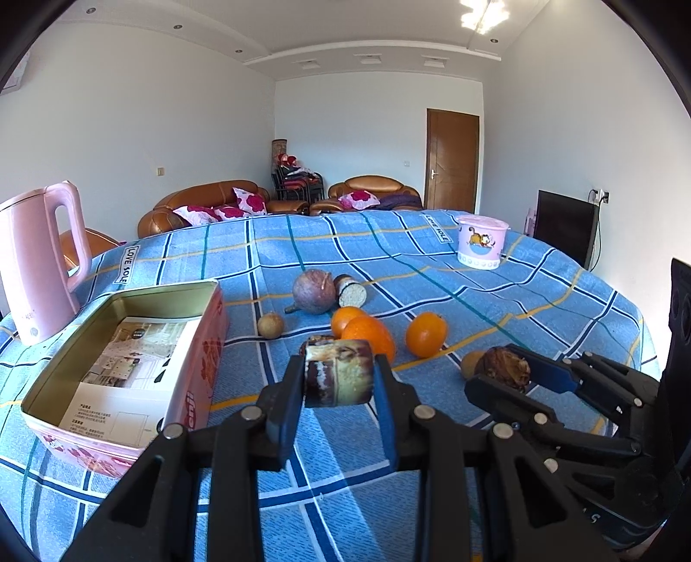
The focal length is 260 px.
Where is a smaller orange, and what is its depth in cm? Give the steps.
Pixel: (341, 314)
Endpoints: (331, 329), (357, 307)
Size in pixels = sqrt((357 - 331)**2 + (329 - 307)**2) = 34 px
Physical size ~ 3.0 cm
Depth = focal length * physical size / size in pixels = 260 * 3.0 / 34 = 22.9 cm
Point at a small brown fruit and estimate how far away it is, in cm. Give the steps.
Pixel: (270, 327)
Endpoints: (257, 325), (284, 325)
Size in pixels = 284 - 257 = 27 px
Physical size ~ 2.5 cm
Depth = focal length * physical size / size in pixels = 260 * 2.5 / 27 = 24.1 cm
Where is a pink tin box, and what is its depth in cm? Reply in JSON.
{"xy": [200, 367], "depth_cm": 16.2}
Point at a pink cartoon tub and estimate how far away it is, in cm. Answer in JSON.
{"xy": [480, 234], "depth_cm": 39.7}
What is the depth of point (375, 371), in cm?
10.8
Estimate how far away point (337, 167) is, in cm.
401.3
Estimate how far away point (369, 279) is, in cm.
36.3
